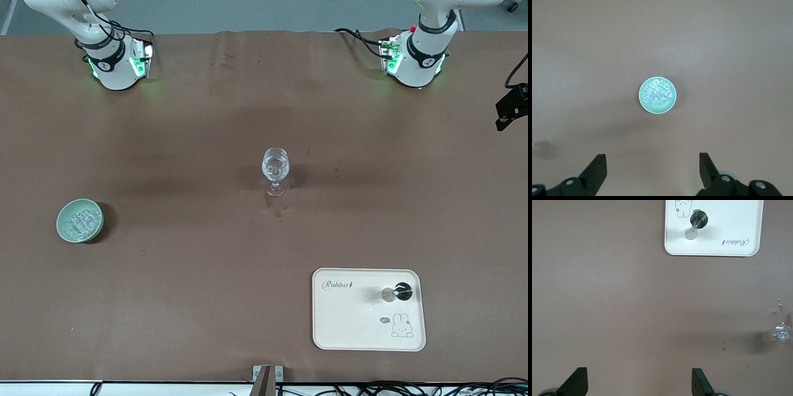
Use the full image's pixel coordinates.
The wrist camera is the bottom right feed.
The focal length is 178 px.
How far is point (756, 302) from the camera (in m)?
0.603
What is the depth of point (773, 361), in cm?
62.6
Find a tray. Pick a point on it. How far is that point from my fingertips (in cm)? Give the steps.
Where the fingertips would meet: at (639, 378), depth ~ 16.4 cm
Tray: at (731, 227), depth ~ 57.4 cm
Ahead = object depth - fingertip depth = 57.4 - 16.4 = 41.0 cm
Right of the fingertips ~ 27.4 cm
Down from the fingertips ~ -33.7 cm
Total distance = sqrt(ahead**2 + right**2 + down**2) = sqrt(41.0**2 + 27.4**2 + (-33.7)**2) = 59.7 cm
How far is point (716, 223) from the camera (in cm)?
57.4
